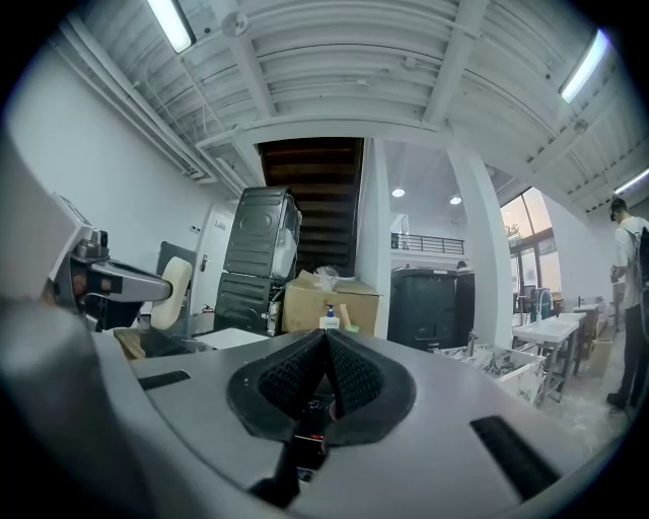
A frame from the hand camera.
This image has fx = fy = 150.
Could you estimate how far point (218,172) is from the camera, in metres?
2.05 meters.
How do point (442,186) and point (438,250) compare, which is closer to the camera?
Point (442,186).
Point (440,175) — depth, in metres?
2.82 meters.
